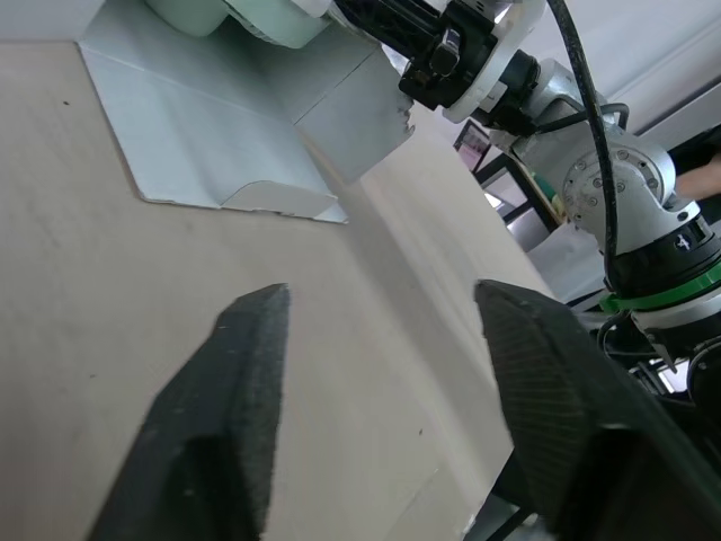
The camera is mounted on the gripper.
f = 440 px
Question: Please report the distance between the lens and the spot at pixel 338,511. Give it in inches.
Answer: About 6.5 inches from the camera.

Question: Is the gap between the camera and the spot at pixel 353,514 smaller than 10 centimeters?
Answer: No.

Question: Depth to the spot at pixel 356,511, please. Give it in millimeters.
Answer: Roughly 171 millimeters.

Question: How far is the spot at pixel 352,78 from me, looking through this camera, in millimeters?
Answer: Looks like 290 millimeters.

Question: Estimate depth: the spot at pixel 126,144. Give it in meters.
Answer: That's 0.181 meters.

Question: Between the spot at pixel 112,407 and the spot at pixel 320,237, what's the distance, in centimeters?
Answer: Straight line: 15.6 centimeters.

